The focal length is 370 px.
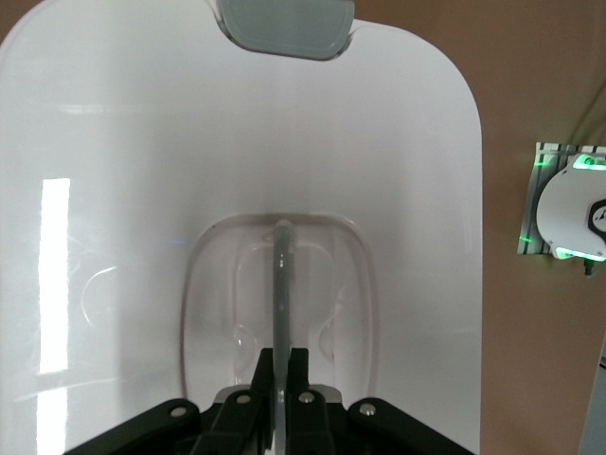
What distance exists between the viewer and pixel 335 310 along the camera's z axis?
0.650 feet

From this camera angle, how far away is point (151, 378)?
6.83 inches

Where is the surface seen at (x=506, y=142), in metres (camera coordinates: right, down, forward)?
(0.314, -0.139, 0.571)

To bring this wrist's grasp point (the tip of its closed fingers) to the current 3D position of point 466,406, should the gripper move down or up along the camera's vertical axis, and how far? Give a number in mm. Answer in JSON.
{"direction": "down", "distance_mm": 37}

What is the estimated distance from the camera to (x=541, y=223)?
2.001 ft

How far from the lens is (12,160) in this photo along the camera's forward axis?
6.09 inches

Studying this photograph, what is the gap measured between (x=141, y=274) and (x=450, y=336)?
171 mm

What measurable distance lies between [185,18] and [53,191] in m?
0.101

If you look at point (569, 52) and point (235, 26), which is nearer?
point (235, 26)

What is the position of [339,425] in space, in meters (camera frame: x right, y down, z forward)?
(0.010, 0.058, 0.110)

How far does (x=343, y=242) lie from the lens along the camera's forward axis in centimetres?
20.0

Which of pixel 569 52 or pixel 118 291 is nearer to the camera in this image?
pixel 118 291

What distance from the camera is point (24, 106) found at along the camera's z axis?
15.5cm

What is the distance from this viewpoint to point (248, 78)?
18.3 centimetres

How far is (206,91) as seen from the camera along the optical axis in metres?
0.180

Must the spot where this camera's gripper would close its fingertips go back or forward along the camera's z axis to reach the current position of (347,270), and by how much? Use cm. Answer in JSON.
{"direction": "forward", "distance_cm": 3.6}

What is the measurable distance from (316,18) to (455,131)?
9.5 centimetres

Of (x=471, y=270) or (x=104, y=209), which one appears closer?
(x=104, y=209)

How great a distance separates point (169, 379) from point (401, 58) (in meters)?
0.200

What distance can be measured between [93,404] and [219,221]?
0.101m

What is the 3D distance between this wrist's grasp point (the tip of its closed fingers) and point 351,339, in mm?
50

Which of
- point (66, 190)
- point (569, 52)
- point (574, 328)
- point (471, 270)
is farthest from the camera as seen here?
point (574, 328)

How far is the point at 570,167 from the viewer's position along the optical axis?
1.973 feet

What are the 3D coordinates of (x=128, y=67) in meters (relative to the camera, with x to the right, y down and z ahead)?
(-0.082, -0.076, 0.169)

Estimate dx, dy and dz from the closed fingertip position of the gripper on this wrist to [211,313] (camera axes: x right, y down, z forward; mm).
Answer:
(-37, -21, 20)

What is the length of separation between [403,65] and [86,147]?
0.162m

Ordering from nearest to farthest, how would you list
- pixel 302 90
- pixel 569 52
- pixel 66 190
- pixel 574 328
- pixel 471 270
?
pixel 66 190
pixel 302 90
pixel 471 270
pixel 569 52
pixel 574 328
